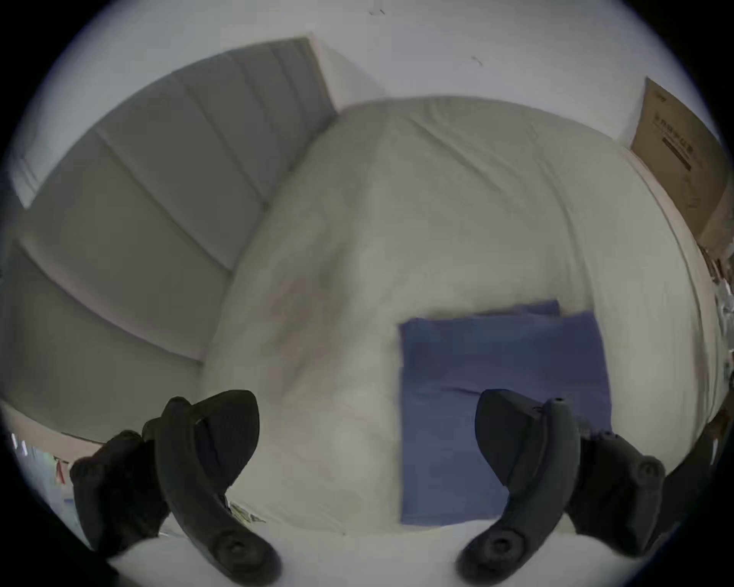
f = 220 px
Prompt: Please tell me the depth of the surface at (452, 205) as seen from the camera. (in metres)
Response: 0.301 metres from the camera.

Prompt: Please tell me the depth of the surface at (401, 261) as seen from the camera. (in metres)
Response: 0.268 metres from the camera.

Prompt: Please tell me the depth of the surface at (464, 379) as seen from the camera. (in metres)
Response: 0.190 metres from the camera.

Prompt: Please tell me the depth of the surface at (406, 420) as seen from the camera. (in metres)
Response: 0.185 metres from the camera.

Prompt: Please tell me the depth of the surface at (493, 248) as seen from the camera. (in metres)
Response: 0.252 metres from the camera.

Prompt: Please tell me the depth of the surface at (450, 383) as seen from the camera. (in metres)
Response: 0.192 metres from the camera.

